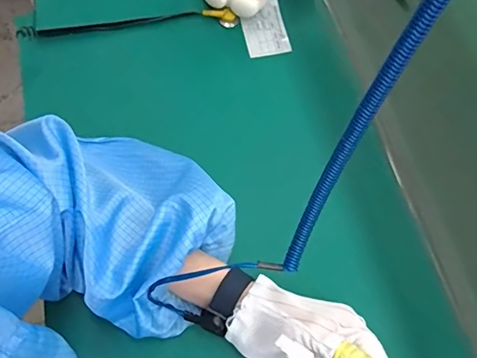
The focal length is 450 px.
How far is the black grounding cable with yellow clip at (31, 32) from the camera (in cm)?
52.9
